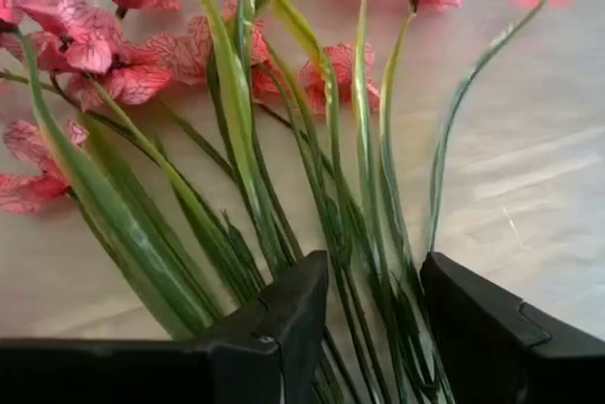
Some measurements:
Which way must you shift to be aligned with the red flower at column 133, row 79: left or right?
Left.
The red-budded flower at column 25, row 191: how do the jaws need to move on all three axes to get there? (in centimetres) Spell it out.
Left: ten centimetres, up: two centimetres and forward: one centimetre.
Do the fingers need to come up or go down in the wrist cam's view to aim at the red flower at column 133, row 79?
Up.
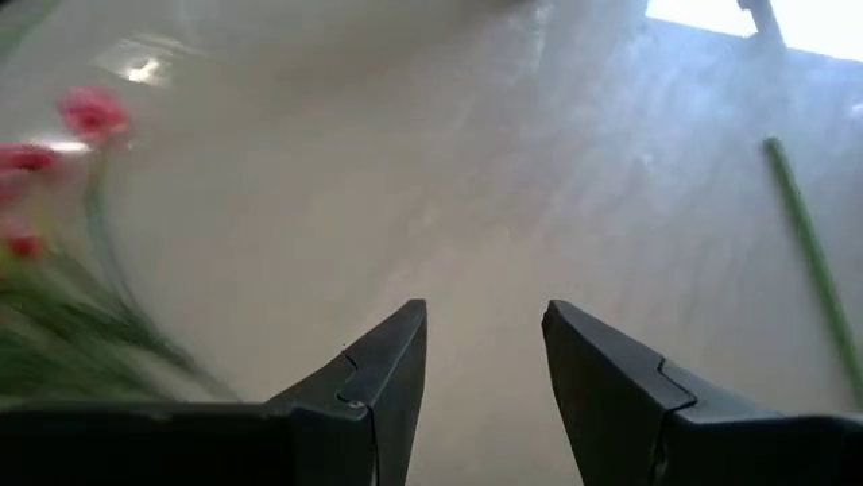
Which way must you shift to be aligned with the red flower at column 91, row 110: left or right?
Left.
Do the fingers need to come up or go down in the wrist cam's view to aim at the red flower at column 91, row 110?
Up.
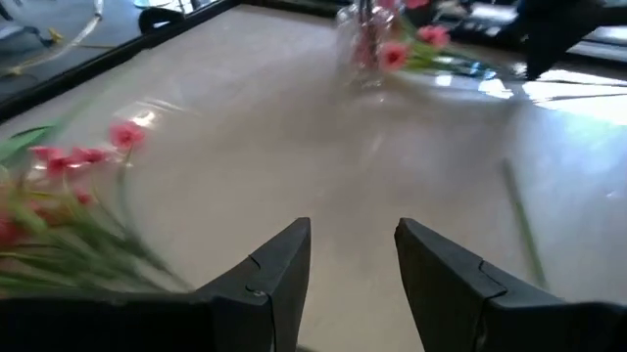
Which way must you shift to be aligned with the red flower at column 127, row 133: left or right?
Left.
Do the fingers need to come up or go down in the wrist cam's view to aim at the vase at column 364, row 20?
Up.
